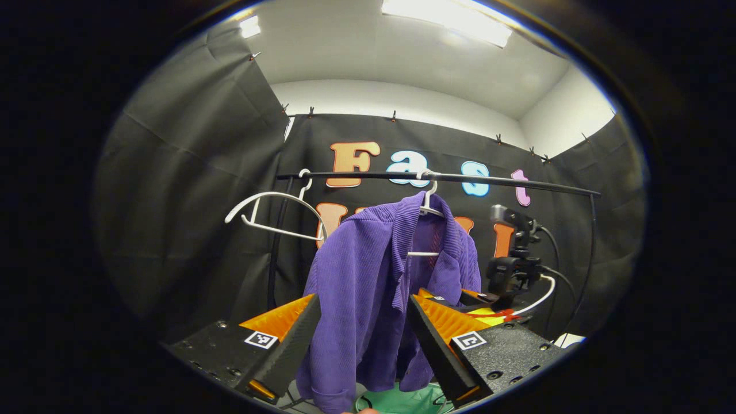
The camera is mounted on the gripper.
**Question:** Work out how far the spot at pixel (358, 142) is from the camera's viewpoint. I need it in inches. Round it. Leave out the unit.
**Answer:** 38

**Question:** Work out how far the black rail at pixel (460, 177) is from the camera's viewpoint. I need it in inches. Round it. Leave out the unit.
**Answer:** 13

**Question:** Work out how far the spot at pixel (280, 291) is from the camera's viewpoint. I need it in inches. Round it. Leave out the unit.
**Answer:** 34

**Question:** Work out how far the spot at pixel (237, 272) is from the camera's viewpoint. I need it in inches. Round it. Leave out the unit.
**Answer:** 26

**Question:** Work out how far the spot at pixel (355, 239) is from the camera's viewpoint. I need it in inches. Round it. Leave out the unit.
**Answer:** 10

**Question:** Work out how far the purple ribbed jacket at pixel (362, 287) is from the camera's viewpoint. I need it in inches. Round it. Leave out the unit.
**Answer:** 9

